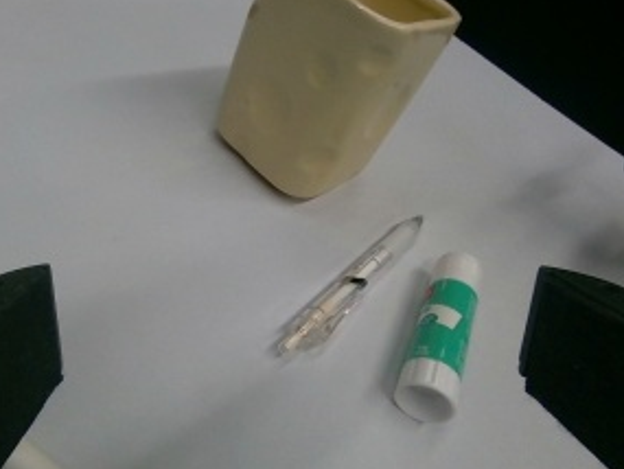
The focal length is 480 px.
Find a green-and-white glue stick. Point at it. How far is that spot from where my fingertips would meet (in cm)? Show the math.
Where the fingertips would meet: at (288, 281), depth: about 11.4 cm
Green-and-white glue stick: at (425, 397), depth: about 20.0 cm
Forward = object depth - fingertip depth = 20.0 - 11.4 = 8.6 cm
Right of the fingertips: about 6.6 cm
Down from the fingertips: about 5.5 cm
Distance = sqrt(forward^2 + right^2 + down^2) = sqrt(8.6^2 + 6.6^2 + 5.5^2) = 12.2 cm
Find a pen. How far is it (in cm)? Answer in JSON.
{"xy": [320, 318], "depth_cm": 22.0}
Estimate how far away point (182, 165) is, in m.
0.269
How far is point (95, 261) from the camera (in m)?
0.209
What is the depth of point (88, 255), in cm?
21.1
